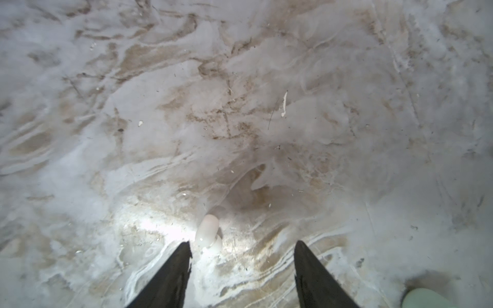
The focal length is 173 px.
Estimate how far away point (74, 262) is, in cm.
12.8
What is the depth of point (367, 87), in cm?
14.5
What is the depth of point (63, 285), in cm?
12.8
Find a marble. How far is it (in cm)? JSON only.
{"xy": [240, 106], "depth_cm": 13.5}
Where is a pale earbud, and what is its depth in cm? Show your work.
Pixel: (207, 231)
Opposite edges: (206, 249), (216, 216)
Apparent size = √((216 − 206)² + (249 − 216)²) = 34 px
Physical size ≈ 2.6 cm
Distance = focal length × physical size ÷ apparent size = 173 × 2.6 ÷ 34 = 13.2 cm
